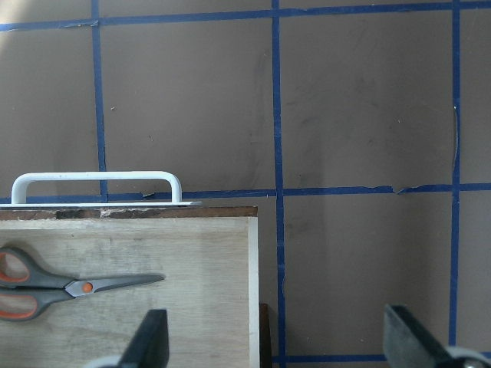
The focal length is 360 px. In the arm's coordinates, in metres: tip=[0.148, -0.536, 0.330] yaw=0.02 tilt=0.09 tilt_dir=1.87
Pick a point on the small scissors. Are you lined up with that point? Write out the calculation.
Small scissors: at (31, 289)
Going straight down, the gripper lands at: (264, 224)
Error right in the image ≈ -0.247 m
Error up in the image ≈ -0.049 m
Image right, in the arm's axes = (cos(yaw), sin(yaw)) = (cos(0.02), sin(0.02)) = (1.000, 0.020)
Image up, in the arm's axes = (-sin(yaw), cos(yaw)) = (-0.020, 1.000)
Move = error right × image right + error up × image up = -0.247 × (1.000, 0.020) + (-0.049) × (-0.020, 1.000) = (-0.246, -0.054) m
New position = tip + move = (0.148, -0.536) + (-0.246, -0.054) = (-0.098, -0.590) m
Length of the move = √((-0.246)² + (-0.054)²) = 0.252 m
Lined up (within 0.02 m)? 0.252 ≥ 0.02, so no
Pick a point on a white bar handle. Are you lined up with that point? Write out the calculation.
White bar handle: at (19, 187)
Going straight down, the gripper lands at: (264, 224)
Error right in the image ≈ -0.239 m
Error up in the image ≈ 0.059 m
Image right, in the arm's axes = (cos(yaw), sin(yaw)) = (cos(0.02), sin(0.02)) = (1.000, 0.020)
Image up, in the arm's axes = (-sin(yaw), cos(yaw)) = (-0.020, 1.000)
Move = error right × image right + error up × image up = -0.239 × (1.000, 0.020) + 0.059 × (-0.020, 1.000) = (-0.240, 0.054) m
New position = tip + move = (0.148, -0.536) + (-0.240, 0.054) = (-0.092, -0.482) m
Length of the move = √((-0.240)² + 0.054²) = 0.246 m
Lined up (within 0.02 m)? 0.246 ≥ 0.02, so no
